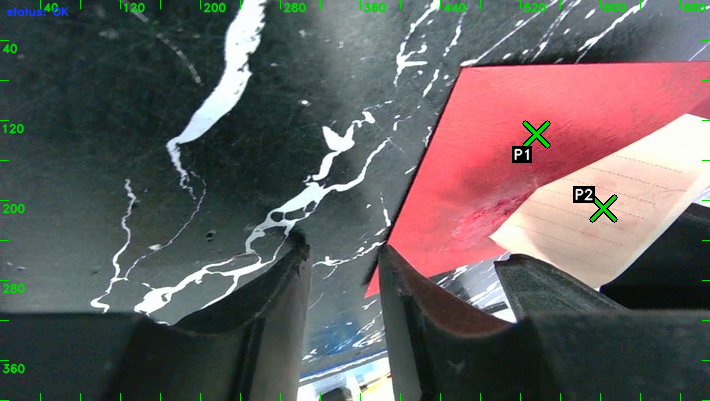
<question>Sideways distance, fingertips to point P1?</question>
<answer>Right: 7.4 cm.</answer>
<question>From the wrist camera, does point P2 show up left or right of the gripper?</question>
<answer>Right.</answer>
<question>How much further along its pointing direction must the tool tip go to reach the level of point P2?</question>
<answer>2.2 cm.</answer>
